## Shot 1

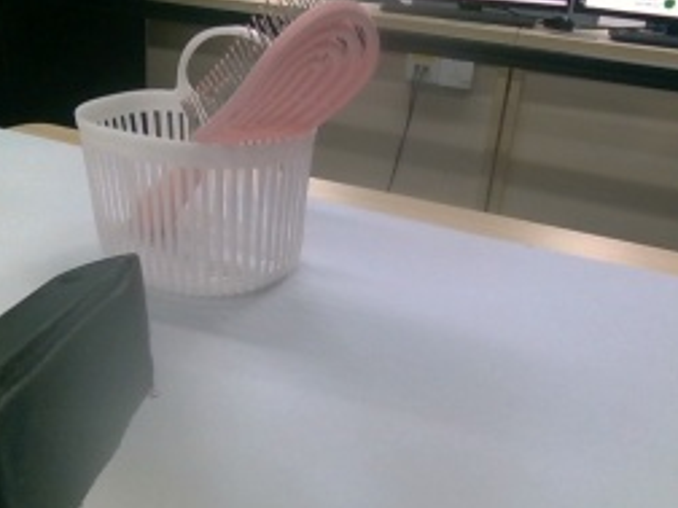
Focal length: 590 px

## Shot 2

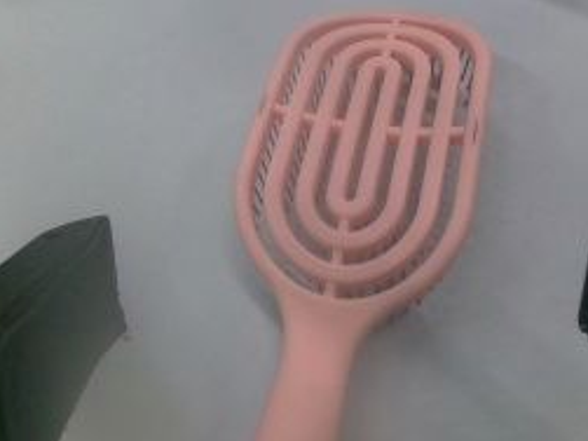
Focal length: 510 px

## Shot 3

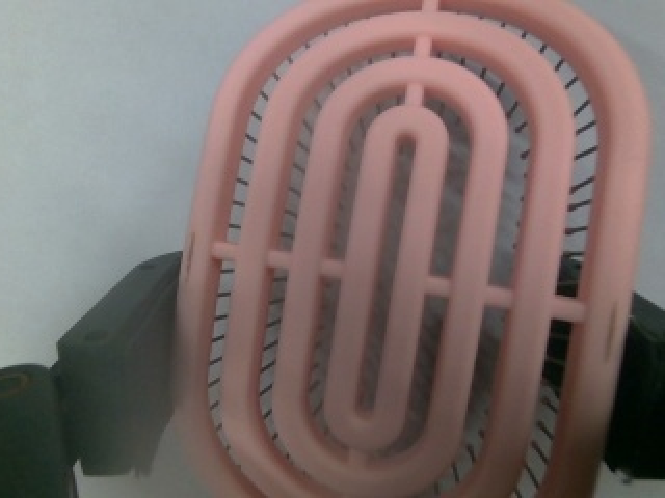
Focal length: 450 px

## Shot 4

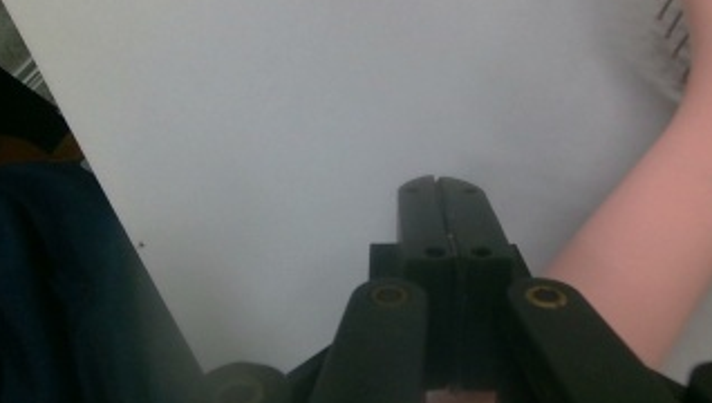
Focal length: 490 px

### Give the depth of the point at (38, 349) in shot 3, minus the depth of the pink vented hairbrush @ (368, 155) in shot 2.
-3.3 centimetres

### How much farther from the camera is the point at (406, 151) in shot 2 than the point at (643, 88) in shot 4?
4.3 centimetres

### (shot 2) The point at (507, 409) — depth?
14.9 centimetres

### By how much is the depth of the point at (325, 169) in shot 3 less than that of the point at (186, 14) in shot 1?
120.6 centimetres

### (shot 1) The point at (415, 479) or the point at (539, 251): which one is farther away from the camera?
The point at (539, 251)

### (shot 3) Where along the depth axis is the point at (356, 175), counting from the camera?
7.2 centimetres

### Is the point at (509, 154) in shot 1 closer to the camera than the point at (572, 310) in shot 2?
No

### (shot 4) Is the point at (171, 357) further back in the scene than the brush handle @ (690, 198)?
Yes

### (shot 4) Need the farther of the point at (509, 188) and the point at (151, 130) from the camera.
The point at (151, 130)

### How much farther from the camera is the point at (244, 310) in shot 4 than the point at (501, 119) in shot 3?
6.9 centimetres

